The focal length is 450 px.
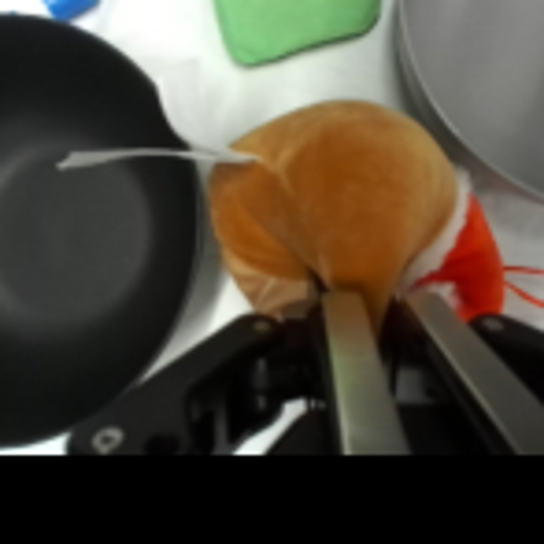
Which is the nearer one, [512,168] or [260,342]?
[260,342]

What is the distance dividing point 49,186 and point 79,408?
0.386 feet

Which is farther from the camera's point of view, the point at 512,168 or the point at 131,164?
the point at 131,164

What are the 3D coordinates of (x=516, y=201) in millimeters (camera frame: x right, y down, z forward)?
(120, -35, 222)

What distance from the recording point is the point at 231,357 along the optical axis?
0.099 metres

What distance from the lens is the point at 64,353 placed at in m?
0.225

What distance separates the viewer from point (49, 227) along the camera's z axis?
0.234m

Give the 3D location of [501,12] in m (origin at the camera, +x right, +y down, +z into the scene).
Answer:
(0.112, -0.126, 0.210)

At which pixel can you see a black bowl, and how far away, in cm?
(9,223), 23.5 cm

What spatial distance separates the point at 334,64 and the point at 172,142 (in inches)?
3.81

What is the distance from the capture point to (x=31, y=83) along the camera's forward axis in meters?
0.202

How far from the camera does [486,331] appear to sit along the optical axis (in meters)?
0.107

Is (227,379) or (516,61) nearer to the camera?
(227,379)

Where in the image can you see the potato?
(342, 205)

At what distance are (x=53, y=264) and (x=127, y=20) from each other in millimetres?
137

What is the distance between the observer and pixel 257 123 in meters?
0.225

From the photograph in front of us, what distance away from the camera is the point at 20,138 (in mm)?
223

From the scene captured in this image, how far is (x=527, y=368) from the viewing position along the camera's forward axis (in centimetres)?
10.2

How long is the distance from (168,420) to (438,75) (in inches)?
7.68
